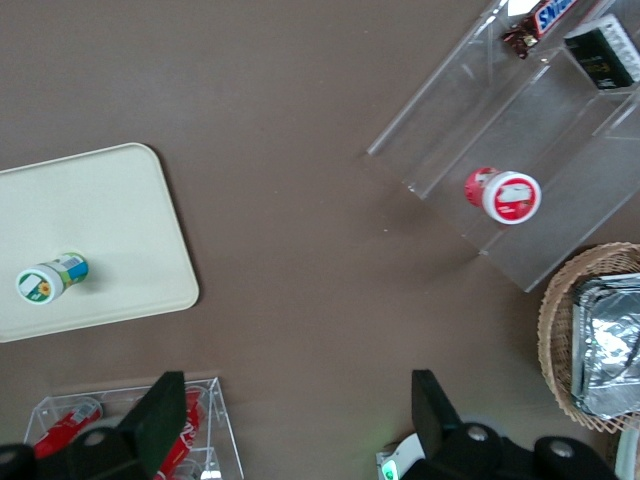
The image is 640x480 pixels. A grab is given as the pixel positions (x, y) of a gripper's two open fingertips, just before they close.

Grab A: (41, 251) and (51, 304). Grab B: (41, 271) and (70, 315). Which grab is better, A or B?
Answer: A

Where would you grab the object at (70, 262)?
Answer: [[35, 257], [66, 300]]

